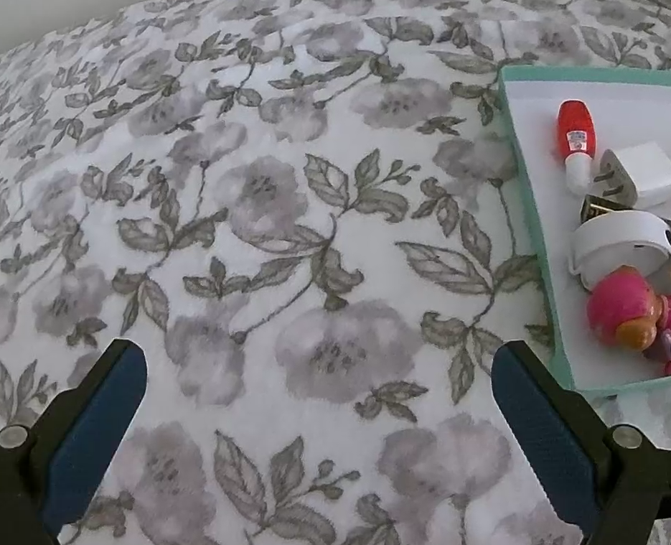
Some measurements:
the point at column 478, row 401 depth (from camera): 0.212 m.
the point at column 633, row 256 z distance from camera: 0.196 m.
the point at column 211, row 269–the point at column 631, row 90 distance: 0.348 m.
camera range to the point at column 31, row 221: 0.332 m.
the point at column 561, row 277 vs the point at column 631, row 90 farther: The point at column 631, row 90.
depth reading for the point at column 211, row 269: 0.277 m.
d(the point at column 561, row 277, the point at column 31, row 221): 0.421 m.
